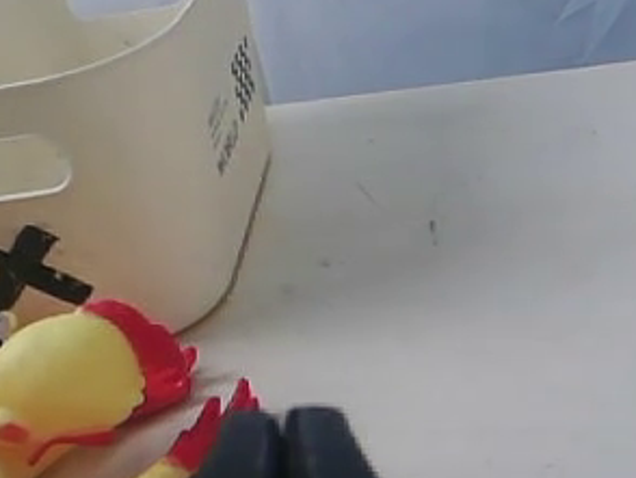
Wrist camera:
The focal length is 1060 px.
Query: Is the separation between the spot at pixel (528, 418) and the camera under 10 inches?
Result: Nope
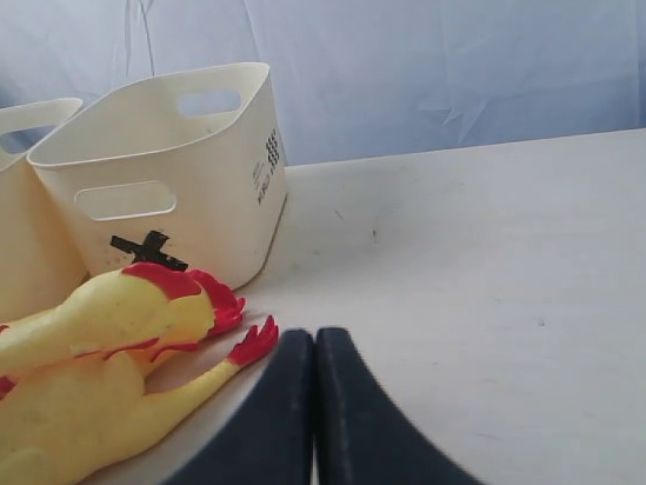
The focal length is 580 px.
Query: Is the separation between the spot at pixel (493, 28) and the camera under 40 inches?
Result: Yep
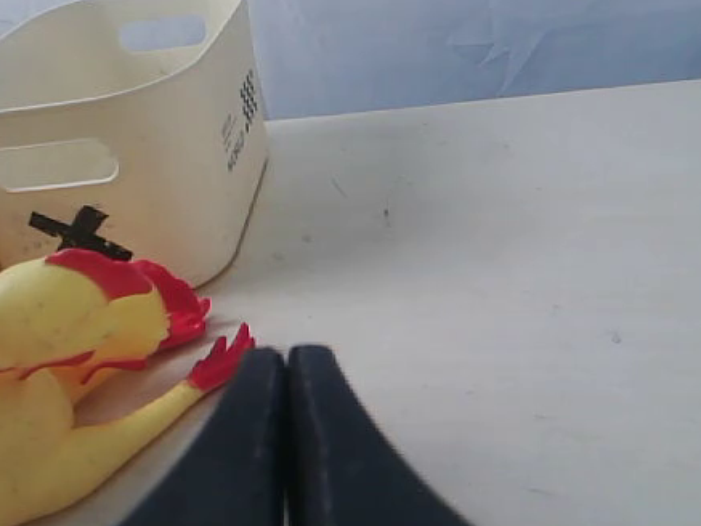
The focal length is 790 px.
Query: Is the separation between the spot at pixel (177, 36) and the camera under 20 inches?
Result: Nope
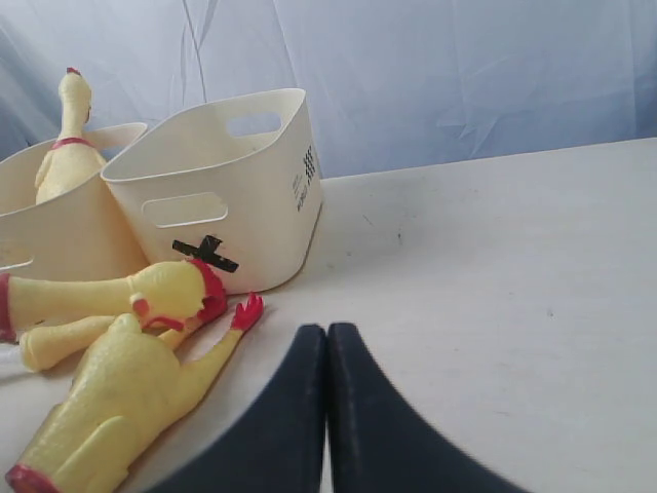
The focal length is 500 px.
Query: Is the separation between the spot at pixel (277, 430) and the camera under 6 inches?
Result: Yep
